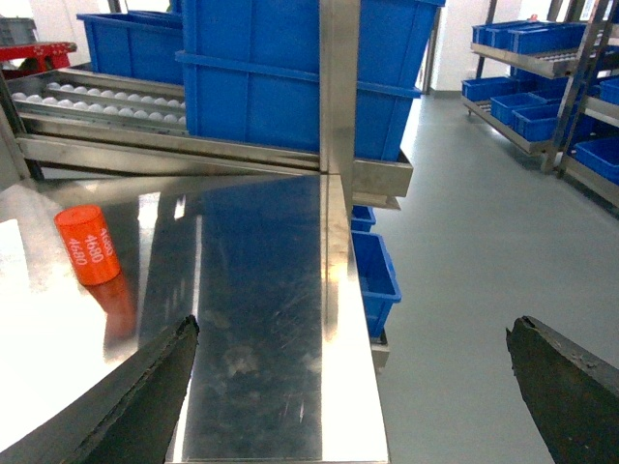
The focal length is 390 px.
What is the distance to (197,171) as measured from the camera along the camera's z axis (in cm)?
76.8

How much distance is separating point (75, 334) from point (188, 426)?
171 millimetres

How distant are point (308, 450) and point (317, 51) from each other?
675 millimetres

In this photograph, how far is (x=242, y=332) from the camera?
1.276 ft

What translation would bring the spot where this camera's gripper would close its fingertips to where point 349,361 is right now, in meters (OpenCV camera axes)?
(0.022, 0.088, 0.255)

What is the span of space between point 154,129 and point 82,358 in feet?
2.384

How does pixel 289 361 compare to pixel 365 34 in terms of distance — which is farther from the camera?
pixel 365 34

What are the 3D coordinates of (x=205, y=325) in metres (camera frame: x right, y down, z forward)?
(-0.114, 0.087, 0.397)

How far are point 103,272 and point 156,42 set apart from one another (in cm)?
95.5

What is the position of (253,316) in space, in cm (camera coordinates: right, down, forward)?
(-6.6, 8.0, 40.9)

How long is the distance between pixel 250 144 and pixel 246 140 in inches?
1.85

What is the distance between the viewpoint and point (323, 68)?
0.656 metres

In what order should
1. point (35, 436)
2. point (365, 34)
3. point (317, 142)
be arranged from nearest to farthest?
point (35, 436) → point (365, 34) → point (317, 142)

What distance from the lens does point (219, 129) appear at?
81.4 centimetres

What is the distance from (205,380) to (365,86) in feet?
2.016

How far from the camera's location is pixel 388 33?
0.705 m

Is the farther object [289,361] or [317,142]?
[317,142]

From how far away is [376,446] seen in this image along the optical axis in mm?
286

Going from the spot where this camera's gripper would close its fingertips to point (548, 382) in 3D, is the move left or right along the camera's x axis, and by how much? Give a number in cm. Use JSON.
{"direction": "right", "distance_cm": 4.1}

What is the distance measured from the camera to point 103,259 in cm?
44.5

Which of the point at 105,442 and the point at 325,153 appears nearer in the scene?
the point at 105,442

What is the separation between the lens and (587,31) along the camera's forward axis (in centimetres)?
234.3

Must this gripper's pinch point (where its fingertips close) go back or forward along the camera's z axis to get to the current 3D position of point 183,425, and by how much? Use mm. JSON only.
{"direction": "forward", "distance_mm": 199}

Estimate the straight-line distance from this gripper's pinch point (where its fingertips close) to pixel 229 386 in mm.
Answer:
266

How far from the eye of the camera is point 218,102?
0.785 metres

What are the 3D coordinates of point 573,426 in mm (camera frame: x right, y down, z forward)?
(52, 37, 77)

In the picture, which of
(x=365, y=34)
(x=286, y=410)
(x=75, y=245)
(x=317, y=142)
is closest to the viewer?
(x=286, y=410)
